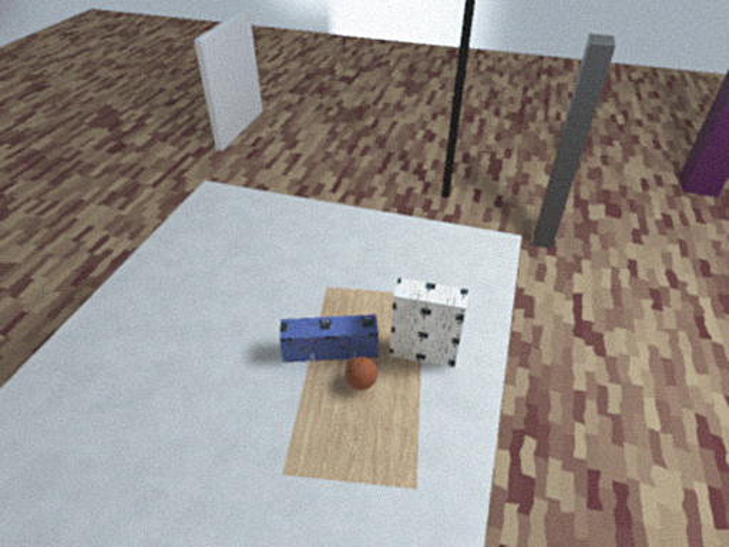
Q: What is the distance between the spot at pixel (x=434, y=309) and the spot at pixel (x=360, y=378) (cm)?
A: 22
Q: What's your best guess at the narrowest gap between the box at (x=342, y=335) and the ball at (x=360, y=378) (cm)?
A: 4
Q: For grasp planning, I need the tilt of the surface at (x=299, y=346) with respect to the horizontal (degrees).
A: 90
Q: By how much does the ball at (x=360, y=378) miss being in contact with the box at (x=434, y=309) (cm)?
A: 7
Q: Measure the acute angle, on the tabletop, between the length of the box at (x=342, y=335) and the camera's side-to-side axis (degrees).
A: 4
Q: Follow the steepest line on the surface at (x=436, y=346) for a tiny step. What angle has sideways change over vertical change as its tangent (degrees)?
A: 0
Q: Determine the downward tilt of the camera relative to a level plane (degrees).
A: 42
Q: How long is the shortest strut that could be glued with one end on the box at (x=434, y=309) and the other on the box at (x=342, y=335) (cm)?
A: 3
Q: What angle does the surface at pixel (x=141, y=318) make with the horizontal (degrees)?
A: 0
